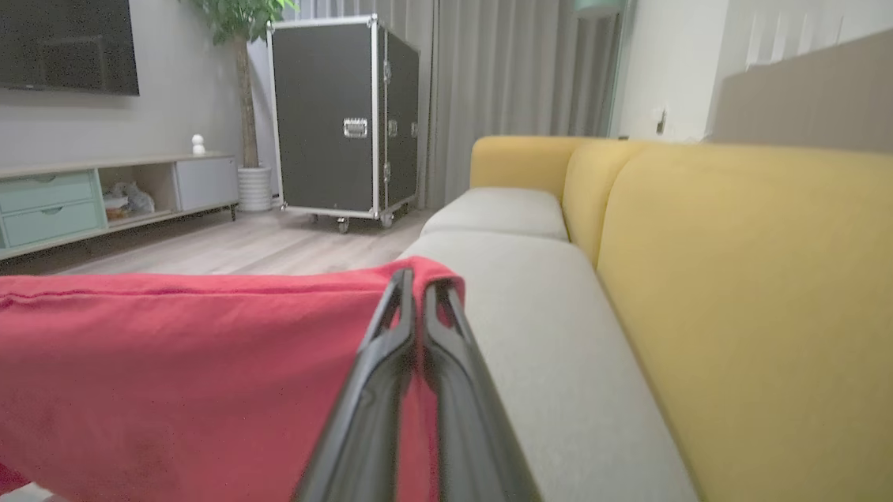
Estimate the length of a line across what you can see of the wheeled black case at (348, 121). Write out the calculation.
True size ~ 115.3 cm
Edge pixels: (342, 18), (354, 216)
Apparent size = sqrt((354 - 342)**2 + (216 - 18)**2) = 198 px
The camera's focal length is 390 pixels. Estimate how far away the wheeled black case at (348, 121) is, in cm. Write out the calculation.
Distance from the camera = focal length * true size / apparent size = 390 * 115.3 / 198 = 227.1 cm
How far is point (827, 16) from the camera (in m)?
1.041
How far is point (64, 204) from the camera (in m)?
1.773
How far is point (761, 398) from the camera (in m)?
0.354
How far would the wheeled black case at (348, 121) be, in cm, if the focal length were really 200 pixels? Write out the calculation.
Distance from the camera = focal length * true size / apparent size = 200 * 115.3 / 198 = 116.5 cm
